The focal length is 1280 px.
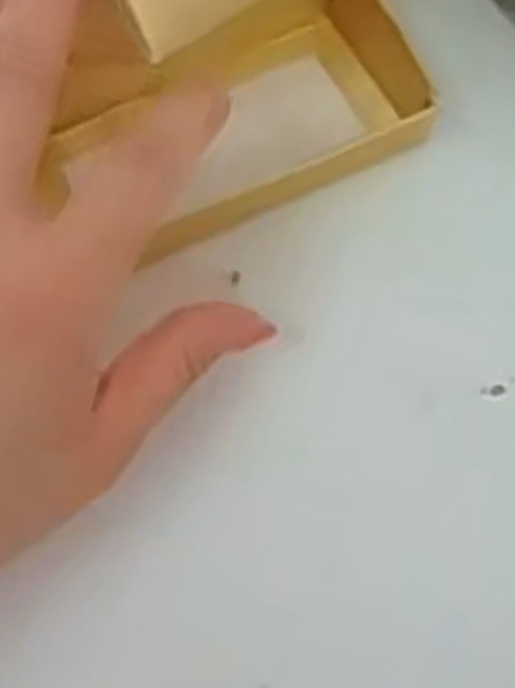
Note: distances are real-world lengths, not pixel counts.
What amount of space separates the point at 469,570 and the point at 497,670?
0.03m

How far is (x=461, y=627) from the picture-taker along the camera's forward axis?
337 millimetres

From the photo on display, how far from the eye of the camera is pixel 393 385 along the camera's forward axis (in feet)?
1.17

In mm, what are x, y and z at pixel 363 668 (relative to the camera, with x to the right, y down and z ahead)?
(27, 81, 335)

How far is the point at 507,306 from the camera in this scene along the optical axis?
1.196 ft

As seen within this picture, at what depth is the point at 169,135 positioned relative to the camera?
0.30 metres

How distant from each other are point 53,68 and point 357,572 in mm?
150

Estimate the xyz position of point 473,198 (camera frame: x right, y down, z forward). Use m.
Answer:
(0.064, -0.043, 0.377)

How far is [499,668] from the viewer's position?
33.4 centimetres

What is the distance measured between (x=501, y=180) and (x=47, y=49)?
146 mm

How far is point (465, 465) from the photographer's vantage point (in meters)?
0.35

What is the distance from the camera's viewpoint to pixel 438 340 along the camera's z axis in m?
0.36

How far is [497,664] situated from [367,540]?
4.5 cm

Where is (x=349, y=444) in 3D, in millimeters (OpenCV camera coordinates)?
(25, 27, 351)

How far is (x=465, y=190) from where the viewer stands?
37.8 cm

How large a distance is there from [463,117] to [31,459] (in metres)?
0.17

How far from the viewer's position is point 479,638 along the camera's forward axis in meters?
0.34
